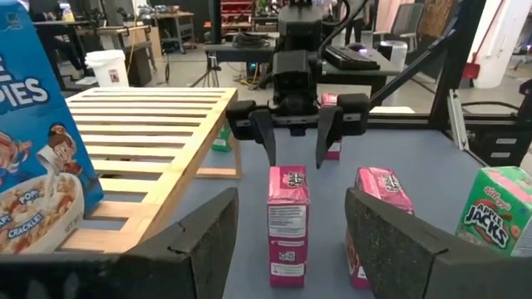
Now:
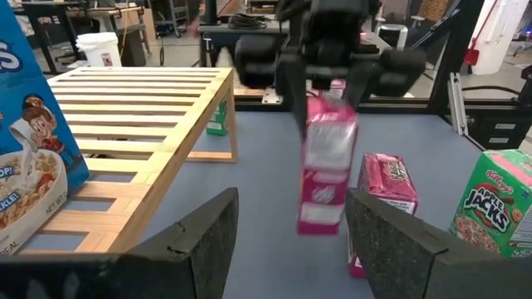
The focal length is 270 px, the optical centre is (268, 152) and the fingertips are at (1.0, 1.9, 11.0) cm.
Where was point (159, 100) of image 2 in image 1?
[167, 121]
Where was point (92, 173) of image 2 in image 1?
[106, 193]
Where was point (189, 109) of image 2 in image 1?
[196, 129]
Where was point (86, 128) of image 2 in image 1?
[98, 149]
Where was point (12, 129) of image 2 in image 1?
[38, 156]
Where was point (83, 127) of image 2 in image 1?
[95, 148]
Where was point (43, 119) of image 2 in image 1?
[65, 145]
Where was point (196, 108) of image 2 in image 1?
[203, 128]
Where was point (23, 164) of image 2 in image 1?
[47, 187]
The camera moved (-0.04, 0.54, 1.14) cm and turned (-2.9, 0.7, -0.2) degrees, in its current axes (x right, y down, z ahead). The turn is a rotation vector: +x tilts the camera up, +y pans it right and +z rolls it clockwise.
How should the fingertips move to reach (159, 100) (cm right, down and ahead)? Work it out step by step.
Match in image 1: (167, 121)
Lens distortion: small
Without the rotation = (167, 121) rotated by (2.9, -0.7, 0.2) degrees = (163, 107)
Disparity in y = 107 - 100 = 7 px, too small to triangulate
Depth ≈ 30.7 cm
Right of the camera = (x - centre x) * depth / focal length = (159 - 268) * 30.7 / 270 = -12.4 cm
Down from the camera = (y - centre y) * depth / focal length = (100 - 152) * 30.7 / 270 = -5.9 cm
Offset = (right, down, depth) - fingertips = (-12.4, -5.9, 30.7) - (1.0, 1.9, 11.0) = (-13.4, -7.8, 19.7) cm
Would the fingertips close on that exact spot? no
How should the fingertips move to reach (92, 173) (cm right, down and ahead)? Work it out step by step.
Match in image 1: (106, 193)
Lens distortion: small
Without the rotation = (106, 193) rotated by (2.9, -0.7, 0.2) degrees = (102, 179)
Disparity in x = 102 - 92 = 10 px
Pixels from centre = 102 - 268 = -166 px
Depth = (focal length * move right - pixels from centre * move ahead) / disparity = (270 * (-0.04) - (-166) * 1.14) / 10 = (-10.8 - (-189.24)) / 10 = 178.44 / 10 = 17.8 cm
Right of the camera = (x - centre x) * depth / focal length = (92 - 268) * 17.8 / 270 = -11.6 cm
Down from the camera = (y - centre y) * depth / focal length = (173 - 152) * 17.8 / 270 = 1.4 cm
Offset = (right, down, depth) - fingertips = (-11.6, 1.4, 17.8) - (1.0, 1.9, 11.0) = (-12.6, -0.5, 6.8) cm
Would the fingertips close on that exact spot? no
